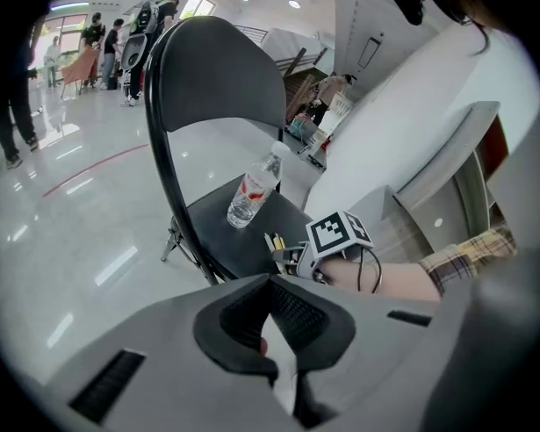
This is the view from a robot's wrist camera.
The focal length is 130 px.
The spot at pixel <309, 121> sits 208 centimeters from the camera.
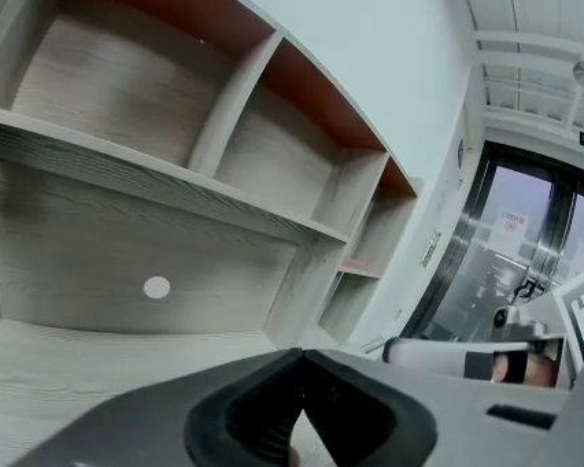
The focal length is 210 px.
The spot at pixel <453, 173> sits 140 centimeters from the camera.
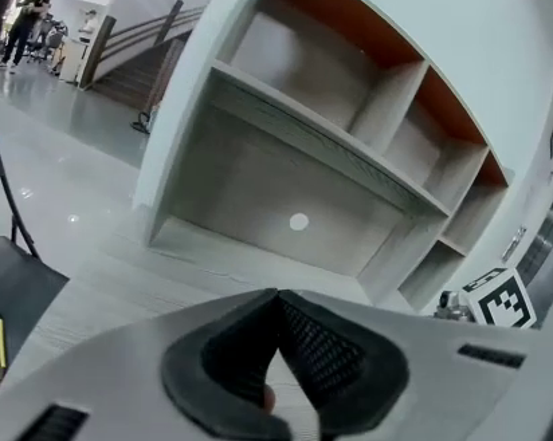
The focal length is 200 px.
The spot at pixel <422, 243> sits 49 centimeters from the camera.
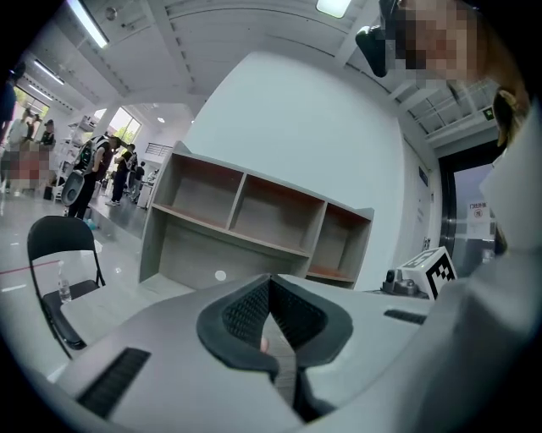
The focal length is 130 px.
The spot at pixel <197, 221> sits 40 centimeters from the camera.
